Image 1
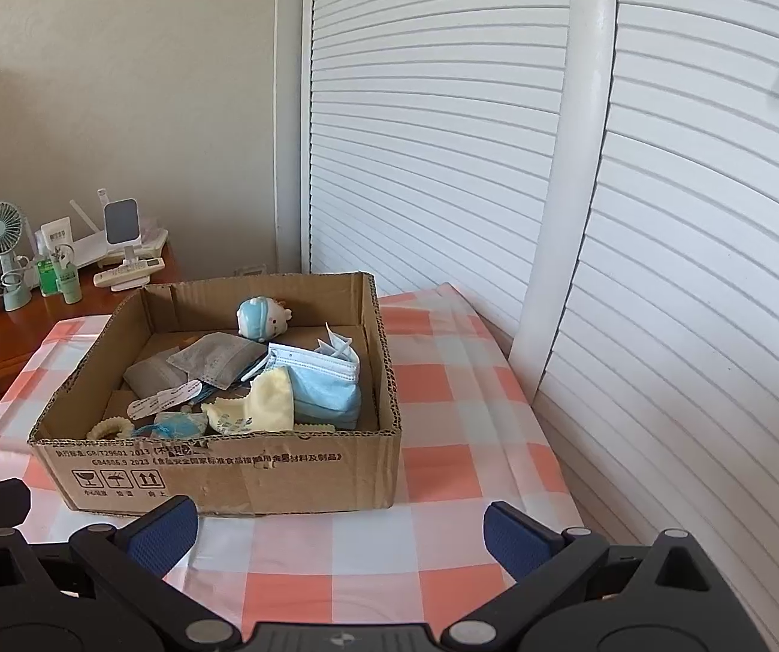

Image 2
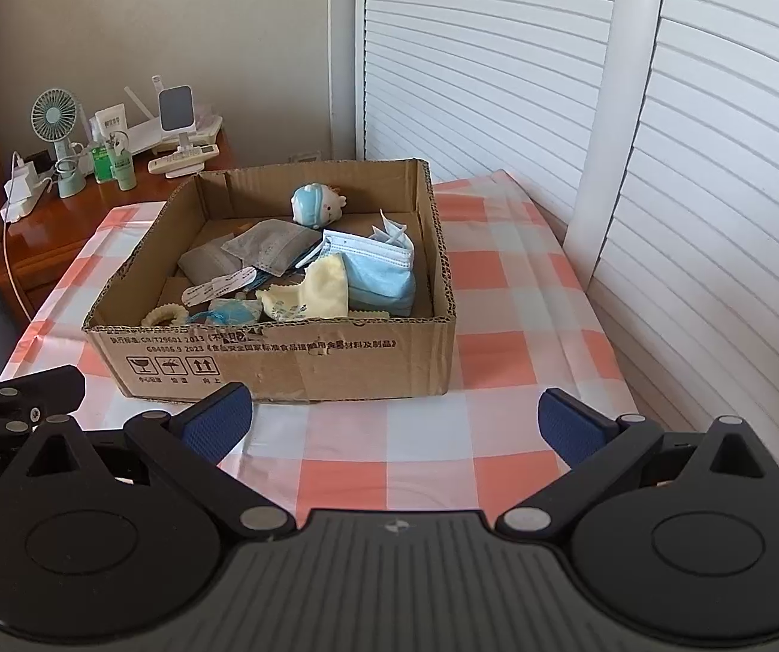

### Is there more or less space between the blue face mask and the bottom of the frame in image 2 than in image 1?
more

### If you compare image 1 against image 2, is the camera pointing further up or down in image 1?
up

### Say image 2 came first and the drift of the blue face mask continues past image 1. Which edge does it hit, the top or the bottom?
the bottom

